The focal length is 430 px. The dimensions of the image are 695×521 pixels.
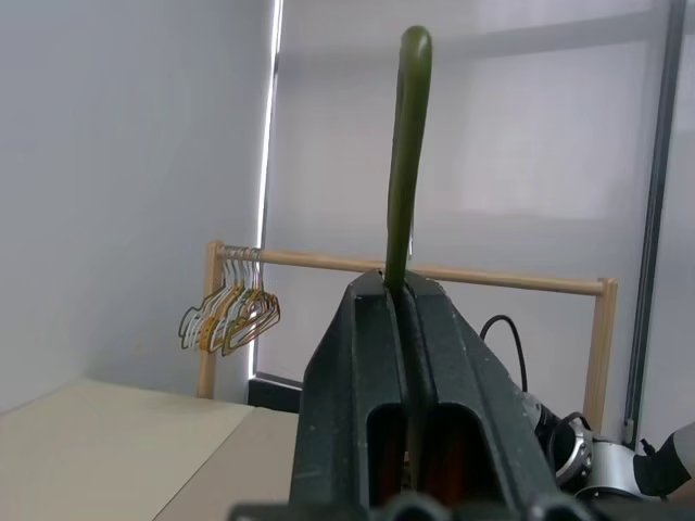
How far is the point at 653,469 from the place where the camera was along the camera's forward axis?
1.173 ft

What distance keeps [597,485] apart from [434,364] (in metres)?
0.405

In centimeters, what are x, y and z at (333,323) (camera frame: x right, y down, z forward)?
(-0.2, 1.1, 7.6)

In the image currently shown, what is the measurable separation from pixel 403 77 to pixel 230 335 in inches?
30.16

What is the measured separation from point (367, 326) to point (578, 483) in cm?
40.8

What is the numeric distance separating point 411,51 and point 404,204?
0.025 metres

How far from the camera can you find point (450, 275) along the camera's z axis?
83.0 centimetres

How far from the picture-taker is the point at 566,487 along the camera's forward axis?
375mm

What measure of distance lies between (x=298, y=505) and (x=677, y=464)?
16.53 inches

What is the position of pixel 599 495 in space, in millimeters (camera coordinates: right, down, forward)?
(221, 202, 359)

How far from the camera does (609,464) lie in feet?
1.229

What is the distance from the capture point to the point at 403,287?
80 mm

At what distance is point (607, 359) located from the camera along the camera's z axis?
75.3 cm

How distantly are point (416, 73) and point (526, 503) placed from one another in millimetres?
59

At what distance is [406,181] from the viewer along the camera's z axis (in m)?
0.071

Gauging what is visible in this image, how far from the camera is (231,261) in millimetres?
885

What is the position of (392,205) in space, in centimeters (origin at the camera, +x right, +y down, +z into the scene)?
(0.9, -1.0, 7.6)

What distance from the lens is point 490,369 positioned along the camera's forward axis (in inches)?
2.59
